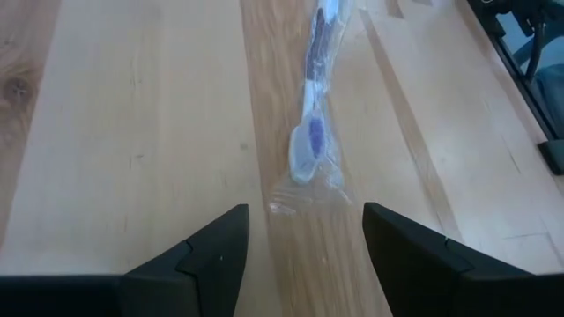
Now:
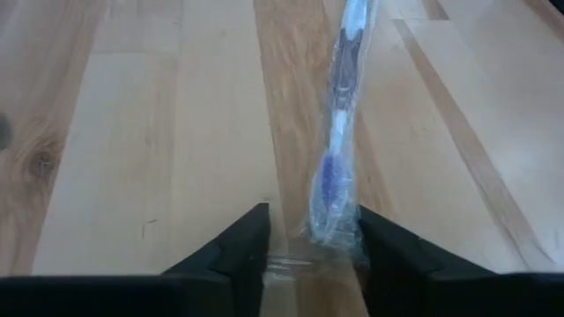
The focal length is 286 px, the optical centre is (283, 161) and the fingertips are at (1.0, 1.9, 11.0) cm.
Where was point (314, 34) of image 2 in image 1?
[291, 9]
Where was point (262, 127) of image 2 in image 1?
[242, 86]
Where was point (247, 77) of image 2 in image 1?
[229, 39]
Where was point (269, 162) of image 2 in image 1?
[247, 116]
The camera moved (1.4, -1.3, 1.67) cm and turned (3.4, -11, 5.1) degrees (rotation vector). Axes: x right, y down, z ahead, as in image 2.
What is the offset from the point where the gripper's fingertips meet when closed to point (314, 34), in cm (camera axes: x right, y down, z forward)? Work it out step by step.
Match in image 1: (291, 9)
Lens distortion: small
Without the rotation = (291, 9) rotated by (-3.4, 11, -5.1) degrees = (333, 25)
Disparity in x = 333 - 314 = 19 px
Pixels from centre = 333 - 283 = 50 px
Depth = (focal length · move right - pixels from centre · move ahead) / disparity = (286 · 1.4 - 50 · 1.67) / 19 = (400.4 - 83.5) / 19 = 316.9 / 19 = 16.7 cm
Right of the camera = (x - centre x) · depth / focal length = (314 - 283) · 16.7 / 286 = 1.8 cm
Down from the camera = (y - centre y) · depth / focal length = (34 - 161) · 16.7 / 286 = -7.4 cm
From the fingertips = (right, down, depth) - fingertips = (1.8, -7.4, 16.7) - (1.0, 1.9, 11.0) = (0.8, -9.3, 5.7) cm
Between the fingers? no
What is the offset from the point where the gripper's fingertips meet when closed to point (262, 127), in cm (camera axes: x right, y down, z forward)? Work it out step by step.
Match in image 1: (242, 86)
Lens distortion: small
Without the rotation = (242, 86) rotated by (-3.4, 11, -5.1) degrees = (292, 106)
Disparity in x = 292 - 262 = 30 px
Pixels from centre = 292 - 283 = 9 px
Depth = (focal length · move right - pixels from centre · move ahead) / disparity = (286 · 1.4 - 9 · 1.67) / 30 = (400.4 - 15.03) / 30 = 385.37 / 30 = 12.8 cm
Right of the camera = (x - centre x) · depth / focal length = (262 - 283) · 12.8 / 286 = -0.9 cm
Down from the camera = (y - centre y) · depth / focal length = (127 - 161) · 12.8 / 286 = -1.5 cm
From the fingertips = (right, down, depth) - fingertips = (-0.9, -1.5, 12.8) - (1.0, 1.9, 11.0) = (-1.9, -3.4, 1.8) cm
Between the fingers? no
